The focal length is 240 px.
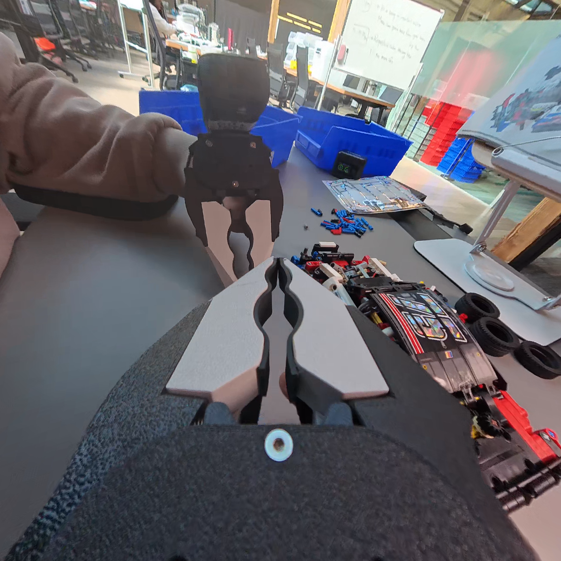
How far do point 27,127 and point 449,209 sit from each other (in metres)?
3.55

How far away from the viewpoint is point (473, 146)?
1.271 feet

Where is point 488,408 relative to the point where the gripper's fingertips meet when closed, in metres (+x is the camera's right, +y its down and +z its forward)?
(0.143, 0.102, 0.009)

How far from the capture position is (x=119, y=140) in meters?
0.26

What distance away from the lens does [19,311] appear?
0.20 meters

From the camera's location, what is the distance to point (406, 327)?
17.8 cm

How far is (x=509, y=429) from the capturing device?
0.16 m

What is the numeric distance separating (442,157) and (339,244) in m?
5.58

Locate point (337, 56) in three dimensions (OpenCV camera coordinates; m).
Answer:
(0.575, -2.239, 2.356)

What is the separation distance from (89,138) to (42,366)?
0.25 m

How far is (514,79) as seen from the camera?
1.195ft

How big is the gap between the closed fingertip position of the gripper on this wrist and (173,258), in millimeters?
180

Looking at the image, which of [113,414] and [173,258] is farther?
[173,258]

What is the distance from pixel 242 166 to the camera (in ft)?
0.72

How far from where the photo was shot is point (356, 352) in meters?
0.07

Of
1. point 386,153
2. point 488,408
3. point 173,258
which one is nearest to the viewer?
point 488,408

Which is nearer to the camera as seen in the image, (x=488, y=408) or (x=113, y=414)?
(x=113, y=414)

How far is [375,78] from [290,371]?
3420 mm

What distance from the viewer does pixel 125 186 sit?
28.9cm

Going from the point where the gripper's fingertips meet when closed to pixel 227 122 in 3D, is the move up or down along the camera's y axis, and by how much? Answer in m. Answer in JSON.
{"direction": "up", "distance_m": 0.113}

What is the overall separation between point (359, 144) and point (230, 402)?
0.72 metres

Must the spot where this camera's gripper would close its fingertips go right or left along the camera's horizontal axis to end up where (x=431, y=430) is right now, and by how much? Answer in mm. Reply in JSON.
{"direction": "right", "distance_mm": 36}

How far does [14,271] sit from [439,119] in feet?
19.52

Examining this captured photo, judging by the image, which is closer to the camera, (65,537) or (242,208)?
(65,537)

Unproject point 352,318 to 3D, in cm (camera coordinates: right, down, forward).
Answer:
(2.7, 1.4, 8.9)

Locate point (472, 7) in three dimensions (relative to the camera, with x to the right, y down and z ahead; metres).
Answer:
(3.137, -4.452, 3.838)

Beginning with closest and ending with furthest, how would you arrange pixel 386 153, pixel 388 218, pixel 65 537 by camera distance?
pixel 65 537 < pixel 388 218 < pixel 386 153
